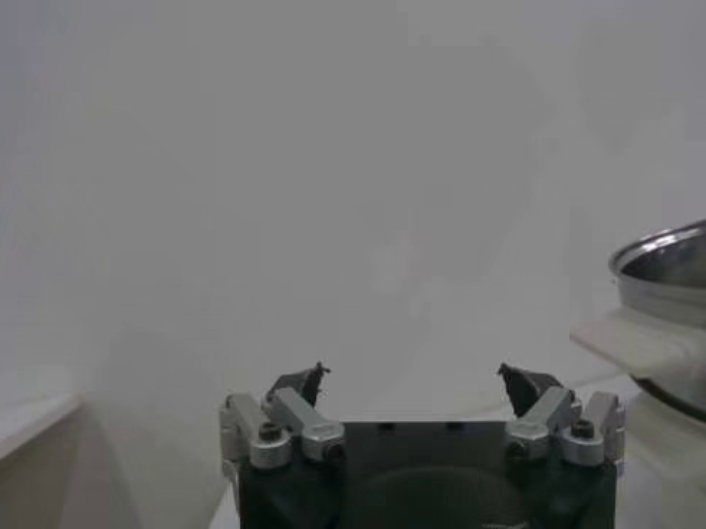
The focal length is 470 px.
Input: Does the spot at (x=365, y=482) appear deeper in the image than the spot at (x=104, y=365)?
Output: No.
Input: Roughly how far is the spot at (x=538, y=46) from the spot at (x=365, y=482) in the actual scene (inches)? No need to be exact.
Output: 24
Input: How far is the spot at (x=522, y=293) from me, looking through this camera (inches)? No need to be exact.
Output: 25
Input: Distance, the spot at (x=522, y=293) to the spot at (x=104, y=365) (inches)? No need to be exact.
Output: 23
Input: At what distance from the camera does the spot at (x=647, y=183) appear (inches)? No need to be exact.
Output: 24
